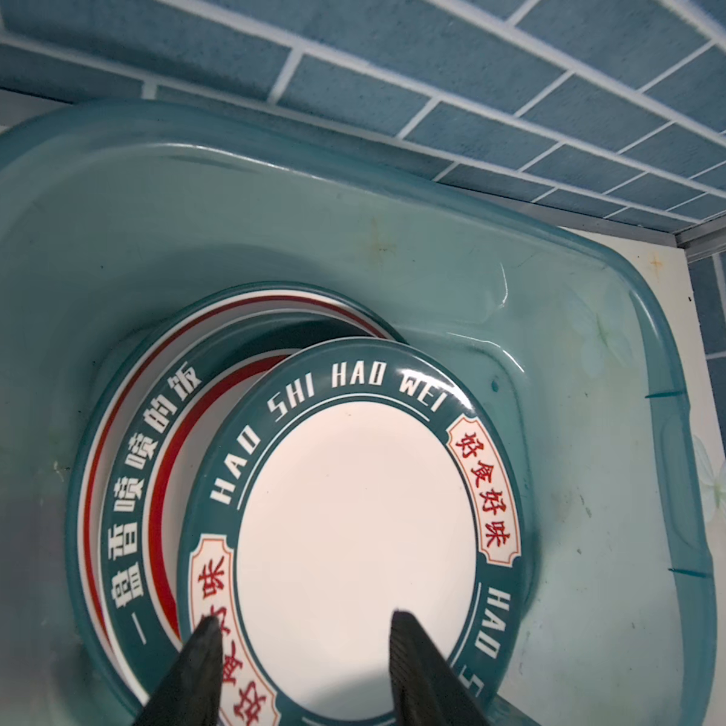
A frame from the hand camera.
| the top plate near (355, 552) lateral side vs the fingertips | right |
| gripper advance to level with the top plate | 7.6 centimeters |
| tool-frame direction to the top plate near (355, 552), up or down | down |
